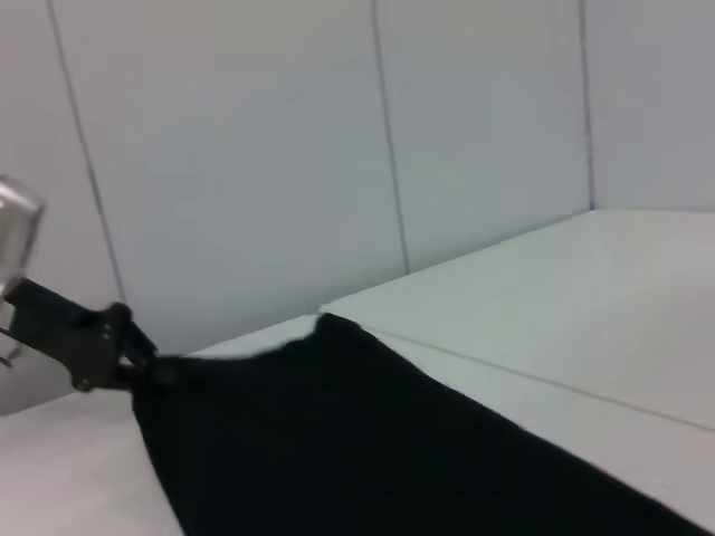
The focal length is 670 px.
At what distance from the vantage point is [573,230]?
1.107 metres

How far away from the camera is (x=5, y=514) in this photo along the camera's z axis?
0.519 meters

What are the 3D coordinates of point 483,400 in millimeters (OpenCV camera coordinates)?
(96, 107, 551)

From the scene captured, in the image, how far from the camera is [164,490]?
0.505 meters

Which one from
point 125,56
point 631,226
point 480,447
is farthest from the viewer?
point 631,226

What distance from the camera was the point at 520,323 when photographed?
71.8 centimetres

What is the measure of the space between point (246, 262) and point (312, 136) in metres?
0.192

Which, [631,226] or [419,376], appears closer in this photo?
[419,376]

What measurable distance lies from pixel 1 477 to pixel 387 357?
1.163ft

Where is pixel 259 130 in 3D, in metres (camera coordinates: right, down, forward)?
(-0.135, -0.179, 0.872)

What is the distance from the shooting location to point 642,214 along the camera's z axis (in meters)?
1.132

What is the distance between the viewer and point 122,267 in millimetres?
815

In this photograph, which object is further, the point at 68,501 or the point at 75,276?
the point at 75,276

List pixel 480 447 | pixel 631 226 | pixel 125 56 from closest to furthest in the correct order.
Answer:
pixel 480 447 < pixel 125 56 < pixel 631 226

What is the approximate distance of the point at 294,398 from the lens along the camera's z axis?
24.10 inches

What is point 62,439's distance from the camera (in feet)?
2.109

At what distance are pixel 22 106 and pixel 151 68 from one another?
145mm

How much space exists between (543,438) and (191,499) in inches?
9.82

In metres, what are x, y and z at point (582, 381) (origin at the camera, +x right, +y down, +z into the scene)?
(0.178, 0.091, 0.555)

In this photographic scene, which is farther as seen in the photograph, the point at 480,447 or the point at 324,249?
the point at 324,249

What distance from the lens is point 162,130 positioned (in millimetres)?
810

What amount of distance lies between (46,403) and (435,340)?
1.410 feet

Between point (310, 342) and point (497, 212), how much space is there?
0.491m
